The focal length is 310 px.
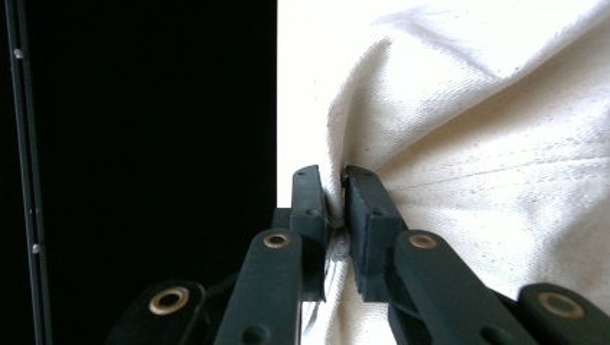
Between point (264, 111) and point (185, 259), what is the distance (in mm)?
524

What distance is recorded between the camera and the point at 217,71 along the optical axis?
0.94 m

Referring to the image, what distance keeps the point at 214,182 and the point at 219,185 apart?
0.02 meters

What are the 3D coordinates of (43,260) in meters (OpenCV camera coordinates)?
(-0.707, 0.238, 0.843)

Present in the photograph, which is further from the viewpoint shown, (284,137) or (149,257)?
(149,257)

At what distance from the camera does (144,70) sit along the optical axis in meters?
0.88

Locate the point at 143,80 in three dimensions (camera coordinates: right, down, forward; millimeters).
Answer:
(-459, -262, 884)

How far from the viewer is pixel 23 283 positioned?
2.740 ft

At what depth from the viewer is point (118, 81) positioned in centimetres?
86.5

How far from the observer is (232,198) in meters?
0.99

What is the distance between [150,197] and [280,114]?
572 millimetres

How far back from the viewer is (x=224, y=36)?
3.059 ft

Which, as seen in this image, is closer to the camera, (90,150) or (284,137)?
(284,137)

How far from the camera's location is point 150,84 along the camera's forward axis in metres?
0.89

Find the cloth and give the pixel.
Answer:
(462, 165)

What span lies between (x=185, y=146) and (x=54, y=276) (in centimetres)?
49.9

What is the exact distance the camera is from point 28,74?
0.79 m
